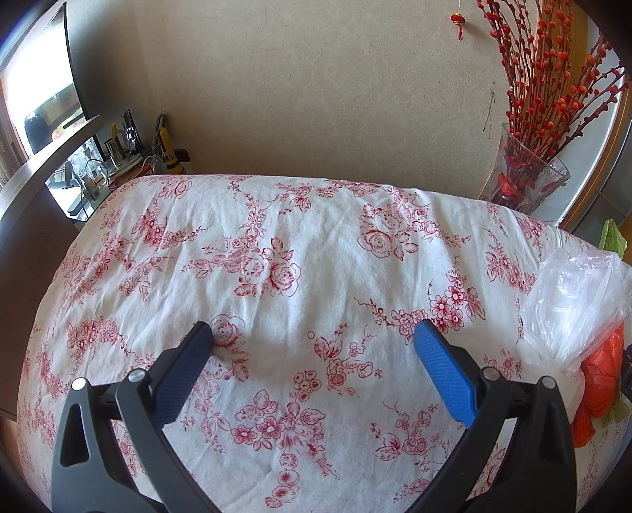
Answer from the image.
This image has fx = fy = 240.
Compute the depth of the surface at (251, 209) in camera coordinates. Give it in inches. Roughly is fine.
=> 6 in
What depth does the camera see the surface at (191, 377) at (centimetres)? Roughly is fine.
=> 8 cm
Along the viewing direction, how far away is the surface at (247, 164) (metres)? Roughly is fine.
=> 0.71 m
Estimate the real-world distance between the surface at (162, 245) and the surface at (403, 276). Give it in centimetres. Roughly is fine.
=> 15 cm
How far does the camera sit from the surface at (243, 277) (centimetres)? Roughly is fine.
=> 13 cm
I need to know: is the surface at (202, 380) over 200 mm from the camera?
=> no
